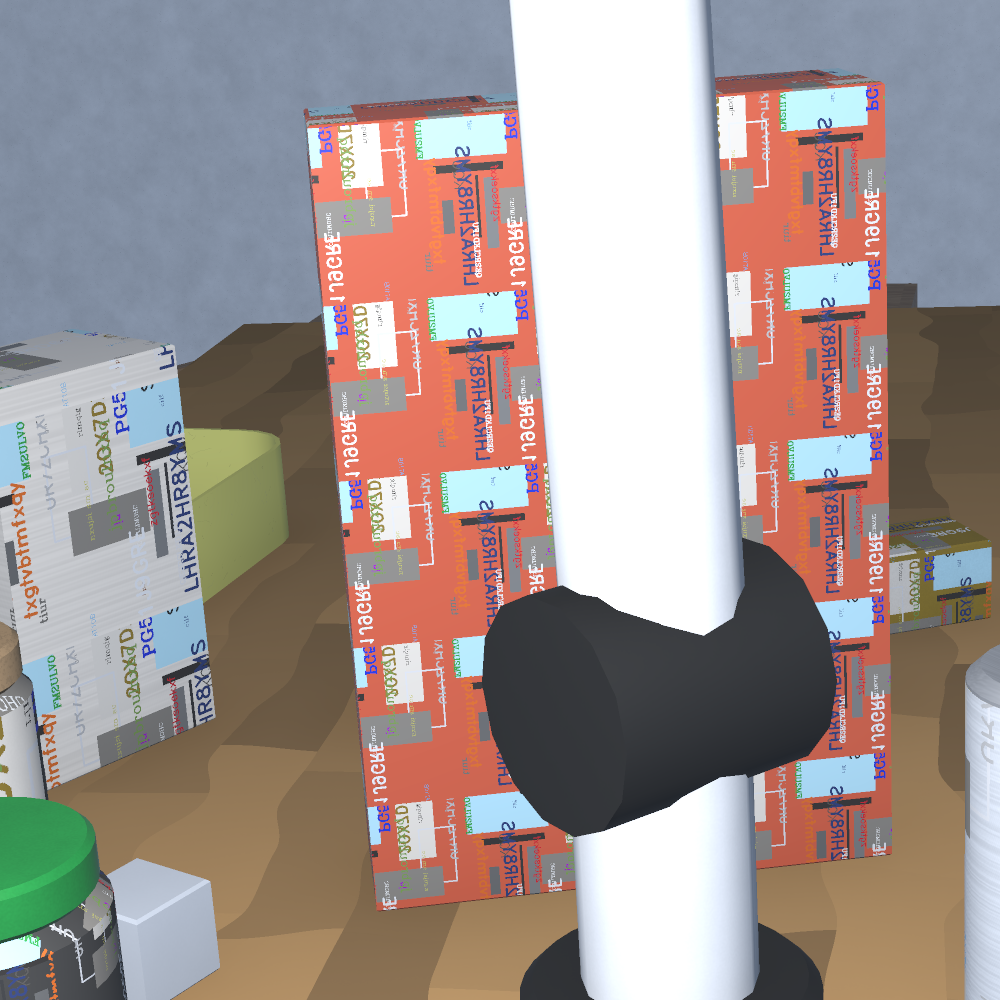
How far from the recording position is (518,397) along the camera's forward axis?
0.696m

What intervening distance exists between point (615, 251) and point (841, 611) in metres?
0.237

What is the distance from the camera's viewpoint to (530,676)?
0.580 meters

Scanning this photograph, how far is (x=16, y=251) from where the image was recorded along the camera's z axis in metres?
3.823

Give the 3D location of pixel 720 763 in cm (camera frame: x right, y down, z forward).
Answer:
(6.0, 7.2, 57.2)

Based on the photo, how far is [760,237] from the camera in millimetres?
690

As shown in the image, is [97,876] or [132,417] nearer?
[97,876]

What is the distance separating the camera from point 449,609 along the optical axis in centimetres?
71.5

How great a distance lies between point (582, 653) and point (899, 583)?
0.441 metres

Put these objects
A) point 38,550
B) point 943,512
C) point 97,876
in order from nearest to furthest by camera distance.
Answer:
1. point 97,876
2. point 38,550
3. point 943,512

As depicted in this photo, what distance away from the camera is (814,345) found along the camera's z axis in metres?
0.703

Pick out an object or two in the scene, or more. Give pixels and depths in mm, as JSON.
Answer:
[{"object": "block", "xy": [163, 929], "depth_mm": 686}]

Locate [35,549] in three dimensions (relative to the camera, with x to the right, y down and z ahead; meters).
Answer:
(-0.186, 0.020, 0.839)

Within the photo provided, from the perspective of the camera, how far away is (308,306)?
3.722 meters

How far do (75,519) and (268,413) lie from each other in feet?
1.974

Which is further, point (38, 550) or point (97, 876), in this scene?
point (38, 550)

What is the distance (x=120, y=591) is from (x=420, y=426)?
23.1 centimetres

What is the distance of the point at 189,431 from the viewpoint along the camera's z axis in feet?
3.952
